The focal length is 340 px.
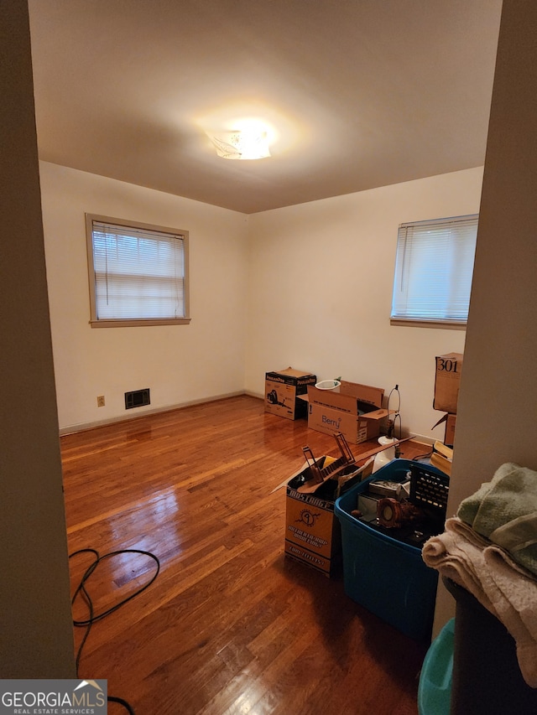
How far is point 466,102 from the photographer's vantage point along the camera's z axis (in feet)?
6.17

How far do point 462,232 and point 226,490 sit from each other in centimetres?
291

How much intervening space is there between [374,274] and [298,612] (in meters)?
3.01

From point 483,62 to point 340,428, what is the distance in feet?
9.17

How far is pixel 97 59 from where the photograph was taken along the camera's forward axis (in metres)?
1.62

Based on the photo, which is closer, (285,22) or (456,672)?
(456,672)

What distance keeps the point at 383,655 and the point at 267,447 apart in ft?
6.39

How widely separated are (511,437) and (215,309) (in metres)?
3.92

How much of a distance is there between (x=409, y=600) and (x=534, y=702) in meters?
0.84

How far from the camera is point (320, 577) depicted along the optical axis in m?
1.67

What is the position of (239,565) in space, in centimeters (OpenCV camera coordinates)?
(-15, 106, 173)

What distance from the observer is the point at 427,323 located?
3209 millimetres

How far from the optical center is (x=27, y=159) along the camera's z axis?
72 cm

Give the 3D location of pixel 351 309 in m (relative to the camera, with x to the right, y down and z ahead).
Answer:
(0.91, -0.53, 3.74)

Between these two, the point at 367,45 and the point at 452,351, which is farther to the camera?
the point at 452,351

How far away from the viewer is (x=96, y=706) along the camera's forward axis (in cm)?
105

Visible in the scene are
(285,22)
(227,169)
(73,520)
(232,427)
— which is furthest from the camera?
(232,427)

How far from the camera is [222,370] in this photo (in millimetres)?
4703

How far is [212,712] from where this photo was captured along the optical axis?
3.59 feet

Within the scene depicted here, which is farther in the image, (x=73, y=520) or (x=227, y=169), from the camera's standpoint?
(x=227, y=169)

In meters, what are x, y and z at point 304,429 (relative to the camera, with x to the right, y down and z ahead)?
(0.39, 0.78, 3.65)

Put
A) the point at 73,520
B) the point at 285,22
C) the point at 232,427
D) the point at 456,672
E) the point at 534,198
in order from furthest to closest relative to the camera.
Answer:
1. the point at 232,427
2. the point at 73,520
3. the point at 285,22
4. the point at 534,198
5. the point at 456,672

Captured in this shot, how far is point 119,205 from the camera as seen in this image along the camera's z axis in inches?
135
